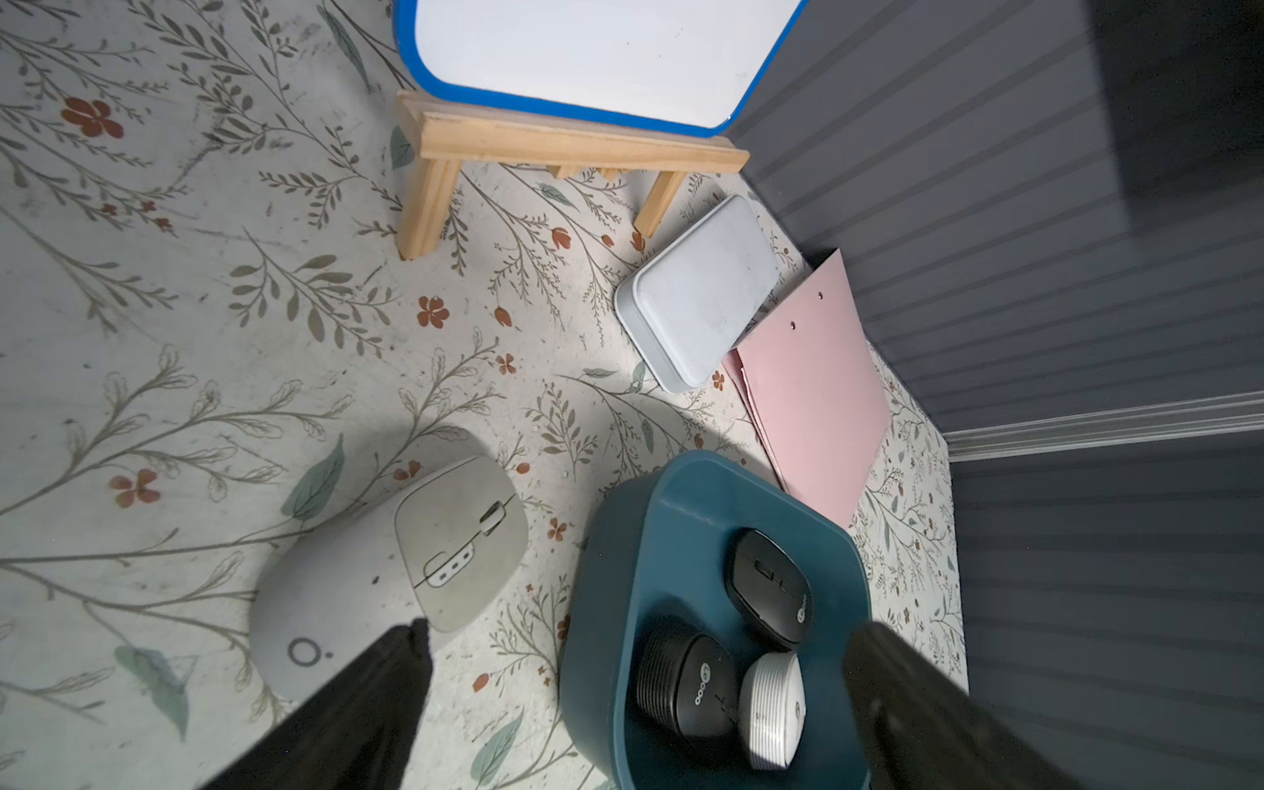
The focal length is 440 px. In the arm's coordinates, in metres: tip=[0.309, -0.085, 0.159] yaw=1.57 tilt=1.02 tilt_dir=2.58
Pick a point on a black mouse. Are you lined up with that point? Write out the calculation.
Black mouse: pixel (765, 582)
Spot straight below the gripper: (447, 608)
Error right in the image ≈ 0.238 m
Error up in the image ≈ 0.001 m
Image right, in the arm's axes = (cos(yaw), sin(yaw)) = (cos(1.57), sin(1.57)) = (0.001, 1.000)
Image up, in the arm's axes = (-sin(yaw), cos(yaw)) = (-1.000, 0.001)
Move = error right × image right + error up × image up = 0.238 × (0.001, 1.000) + 0.001 × (-1.000, 0.001) = (-0.001, 0.238) m
Goal = tip + move = (0.309, -0.085) + (-0.001, 0.238) = (0.308, 0.153) m
Distance to move = √((-0.001)² + 0.238²) = 0.238 m
Lined up (within 0.02 m)? 0.238 ≥ 0.02, so no
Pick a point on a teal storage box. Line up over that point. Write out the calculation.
Teal storage box: pixel (726, 498)
Spot straight below the gripper: (447, 608)
Error right in the image ≈ 0.181 m
Error up in the image ≈ 0.054 m
Image right, in the arm's axes = (cos(yaw), sin(yaw)) = (cos(1.57), sin(1.57)) = (0.001, 1.000)
Image up, in the arm's axes = (-sin(yaw), cos(yaw)) = (-1.000, 0.001)
Move = error right × image right + error up × image up = 0.181 × (0.001, 1.000) + 0.054 × (-1.000, 0.001) = (-0.054, 0.181) m
Goal = tip + move = (0.309, -0.085) + (-0.054, 0.181) = (0.255, 0.096) m
Distance to move = √((-0.054)² + 0.181²) = 0.189 m
Lined up before moving (within 0.02 m)? 0.189 ≥ 0.02, so no
